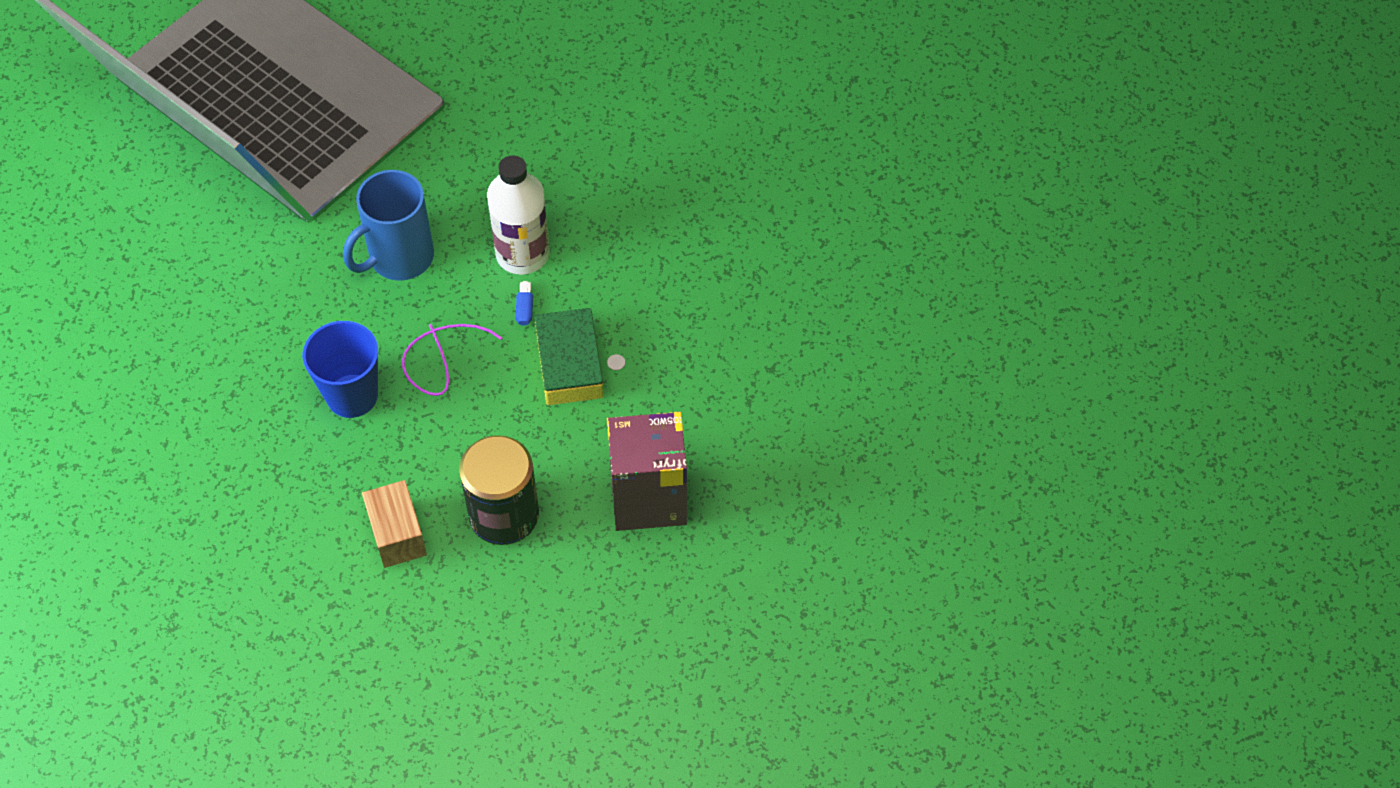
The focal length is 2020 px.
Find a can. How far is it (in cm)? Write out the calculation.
Location: (499, 489)
Opposite edges: (465, 496), (534, 483)
Size in the image = sqrt((534 - 465)^2 + (496 - 483)^2) = 70 px
True size: about 7.0 cm
Distance = focal length * true size / size in the image = 2020 * 7.0 / 70 = 202.0 cm
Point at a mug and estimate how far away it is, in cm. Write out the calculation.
Location: (393, 240)
Opposite edges: (383, 276), (404, 172)
Size in the image = sqrt((404 - 383)^2 + (276 - 172)^2) = 106 px
True size: about 12.2 cm
Distance = focal length * true size / size in the image = 2020 * 12.2 / 106 = 232.5 cm
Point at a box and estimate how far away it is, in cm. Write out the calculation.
Location: (648, 471)
Opposite edges: (611, 474), (686, 468)
Size in the image = sqrt((686 - 611)^2 + (474 - 468)^2) = 75 px
True size: about 7.5 cm
Distance = focal length * true size / size in the image = 2020 * 7.5 / 75 = 202.0 cm
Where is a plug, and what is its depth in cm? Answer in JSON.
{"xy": [524, 304], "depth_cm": 225.3}
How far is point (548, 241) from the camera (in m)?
2.288
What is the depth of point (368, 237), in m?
2.234
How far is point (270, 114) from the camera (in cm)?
238.9
